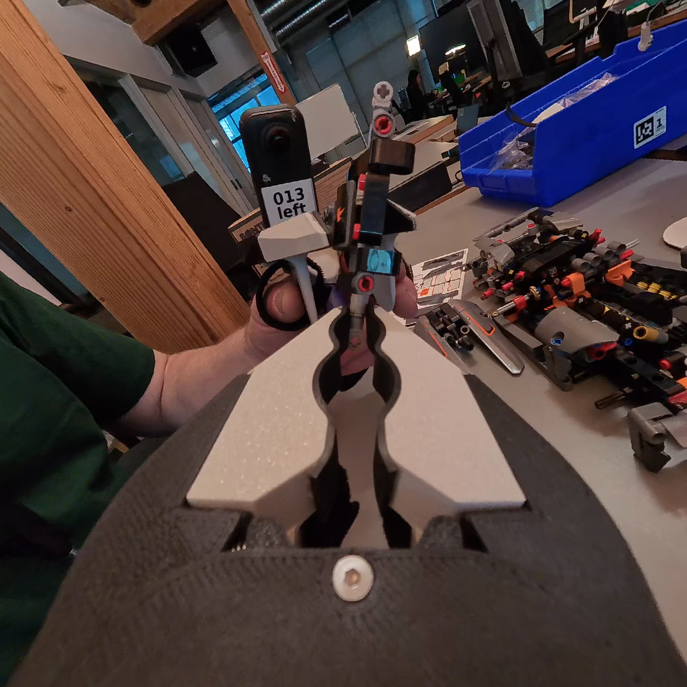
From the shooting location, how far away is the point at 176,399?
392 millimetres

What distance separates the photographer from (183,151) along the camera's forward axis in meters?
4.326

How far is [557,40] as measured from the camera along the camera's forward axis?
3.174 m

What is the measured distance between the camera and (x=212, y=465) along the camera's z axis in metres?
0.071

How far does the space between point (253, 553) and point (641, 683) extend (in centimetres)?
5.1

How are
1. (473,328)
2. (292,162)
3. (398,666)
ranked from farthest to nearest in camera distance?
(473,328) → (292,162) → (398,666)

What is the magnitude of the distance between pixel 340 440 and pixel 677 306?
0.237m

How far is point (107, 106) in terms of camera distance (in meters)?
3.707

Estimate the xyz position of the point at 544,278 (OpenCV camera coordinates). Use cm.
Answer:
(15.5, -5.0, 25.7)

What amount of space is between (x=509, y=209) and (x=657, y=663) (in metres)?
0.545

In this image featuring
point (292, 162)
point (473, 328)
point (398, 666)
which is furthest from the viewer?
point (473, 328)

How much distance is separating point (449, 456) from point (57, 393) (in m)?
0.352

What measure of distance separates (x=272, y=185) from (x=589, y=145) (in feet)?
1.277

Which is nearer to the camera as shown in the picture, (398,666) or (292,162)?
(398,666)

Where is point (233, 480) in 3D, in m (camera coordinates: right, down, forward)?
(-0.021, 0.027, 0.068)

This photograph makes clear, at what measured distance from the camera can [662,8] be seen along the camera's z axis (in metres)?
1.664

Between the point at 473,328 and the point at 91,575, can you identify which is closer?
the point at 91,575

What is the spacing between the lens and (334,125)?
411.9 centimetres

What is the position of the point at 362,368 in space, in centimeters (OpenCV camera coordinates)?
(1.5, 1.9, 25.7)

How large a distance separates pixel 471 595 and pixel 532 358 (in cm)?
23.7

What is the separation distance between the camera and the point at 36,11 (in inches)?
107.72

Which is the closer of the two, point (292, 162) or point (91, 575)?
point (91, 575)

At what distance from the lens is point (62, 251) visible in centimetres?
63.8
